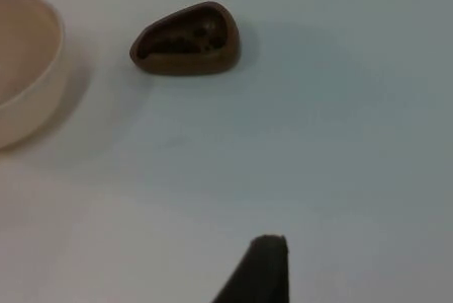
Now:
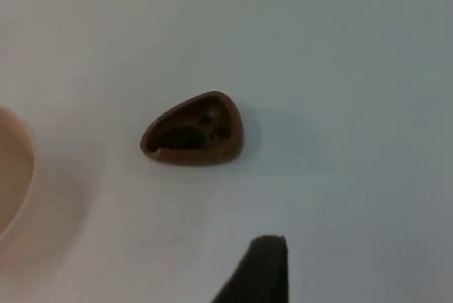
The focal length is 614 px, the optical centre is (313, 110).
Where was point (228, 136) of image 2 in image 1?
[223, 45]
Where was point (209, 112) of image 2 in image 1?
[204, 24]
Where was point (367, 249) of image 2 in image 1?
[375, 149]
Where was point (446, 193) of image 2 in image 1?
out of view
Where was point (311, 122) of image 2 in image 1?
[313, 35]
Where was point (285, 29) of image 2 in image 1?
out of view
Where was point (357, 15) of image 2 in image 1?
out of view
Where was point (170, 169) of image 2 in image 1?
[162, 82]
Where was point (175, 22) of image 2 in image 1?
out of view
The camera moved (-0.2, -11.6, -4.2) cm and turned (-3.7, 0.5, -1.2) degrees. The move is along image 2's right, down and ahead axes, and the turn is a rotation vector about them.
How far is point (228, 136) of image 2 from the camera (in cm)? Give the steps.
Same point in image 1: (223, 45)
Lens distortion: small
Without the rotation = (223, 45) rotated by (3.7, -0.5, 1.2) degrees = (218, 3)
Disparity in y = 3 - 136 = -133 px
Pixels from centre = 3 - 110 = -107 px
Depth = (focal length * move down - pixels from centre * move ahead) / disparity = (614 * (-11.6) - (-107) * (-4.2)) / (-133) = (-7122.4 - 449.4) / (-133) = -7571.8 / (-133) = 56.9 cm
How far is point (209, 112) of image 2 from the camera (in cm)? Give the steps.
Same point in image 1: (204, 24)
Lens distortion: small
Without the rotation = (204, 24) rotated by (3.7, -0.5, 1.2) degrees = (199, -19)
Disparity in y = -19 - 112 = -131 px
Pixels from centre = -19 - 110 = -129 px
Depth = (focal length * move down - pixels from centre * move ahead) / disparity = (614 * (-11.6) - (-129) * (-4.2)) / (-131) = (-7122.4 - 541.8) / (-131) = -7664.2 / (-131) = 58.5 cm
